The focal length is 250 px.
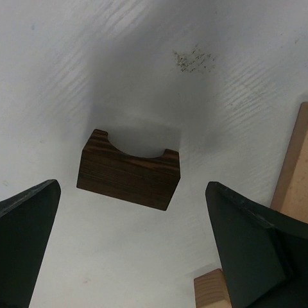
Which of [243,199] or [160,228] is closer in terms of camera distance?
[243,199]

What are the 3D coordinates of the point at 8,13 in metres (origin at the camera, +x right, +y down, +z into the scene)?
(-0.080, -0.077, 0.134)

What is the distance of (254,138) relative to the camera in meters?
0.165

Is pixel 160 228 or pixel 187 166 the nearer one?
pixel 187 166

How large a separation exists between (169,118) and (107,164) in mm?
49

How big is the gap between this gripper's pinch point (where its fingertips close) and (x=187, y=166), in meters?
0.048

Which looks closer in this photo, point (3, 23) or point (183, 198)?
point (3, 23)

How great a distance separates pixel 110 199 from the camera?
0.198 metres

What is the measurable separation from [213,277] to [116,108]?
0.178m

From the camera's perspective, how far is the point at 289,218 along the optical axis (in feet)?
0.298

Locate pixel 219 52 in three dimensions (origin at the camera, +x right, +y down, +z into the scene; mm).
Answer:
(36, -56, 140)

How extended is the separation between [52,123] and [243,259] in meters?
0.138

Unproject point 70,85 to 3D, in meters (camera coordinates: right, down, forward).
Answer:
(-0.052, -0.042, 0.153)

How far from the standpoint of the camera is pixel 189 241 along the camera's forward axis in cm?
21.8

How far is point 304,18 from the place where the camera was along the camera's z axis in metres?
0.130

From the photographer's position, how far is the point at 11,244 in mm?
94

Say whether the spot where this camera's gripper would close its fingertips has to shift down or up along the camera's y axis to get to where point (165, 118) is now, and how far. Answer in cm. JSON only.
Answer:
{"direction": "up", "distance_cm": 4.2}

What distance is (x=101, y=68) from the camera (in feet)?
0.481

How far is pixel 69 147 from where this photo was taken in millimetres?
175

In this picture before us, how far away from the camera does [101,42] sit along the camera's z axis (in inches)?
5.49

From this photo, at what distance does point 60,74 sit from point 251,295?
0.484 feet

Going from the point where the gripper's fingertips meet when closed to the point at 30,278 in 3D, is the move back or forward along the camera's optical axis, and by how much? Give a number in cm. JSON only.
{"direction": "back", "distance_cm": 3.8}

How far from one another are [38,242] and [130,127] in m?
0.087

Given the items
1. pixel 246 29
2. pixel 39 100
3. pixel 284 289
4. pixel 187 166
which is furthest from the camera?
pixel 187 166

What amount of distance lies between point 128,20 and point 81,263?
218mm

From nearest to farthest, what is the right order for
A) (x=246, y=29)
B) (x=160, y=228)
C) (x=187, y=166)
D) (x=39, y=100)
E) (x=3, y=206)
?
(x=3, y=206) → (x=246, y=29) → (x=39, y=100) → (x=187, y=166) → (x=160, y=228)

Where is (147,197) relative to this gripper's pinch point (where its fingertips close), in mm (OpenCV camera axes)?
(8, 8, 8)
